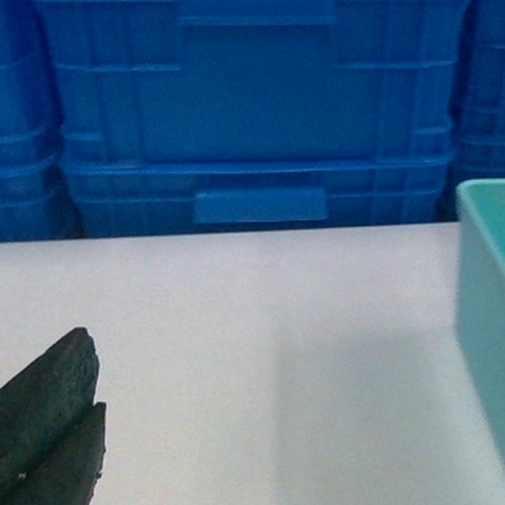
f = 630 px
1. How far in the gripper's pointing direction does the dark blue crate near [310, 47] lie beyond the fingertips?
About 0.377m along the axis.
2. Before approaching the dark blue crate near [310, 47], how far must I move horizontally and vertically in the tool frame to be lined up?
The gripper should go 0.005m to the left and 0.062m down.
